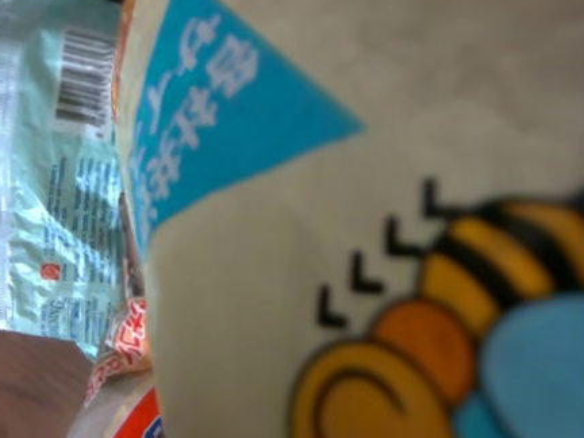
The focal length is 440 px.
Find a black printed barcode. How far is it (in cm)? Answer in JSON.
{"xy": [89, 47], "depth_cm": 11.2}
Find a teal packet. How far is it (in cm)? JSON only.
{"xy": [11, 37], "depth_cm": 11.1}
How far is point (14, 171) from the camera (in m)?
0.114
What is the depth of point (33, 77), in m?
0.111
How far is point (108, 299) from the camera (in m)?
0.124
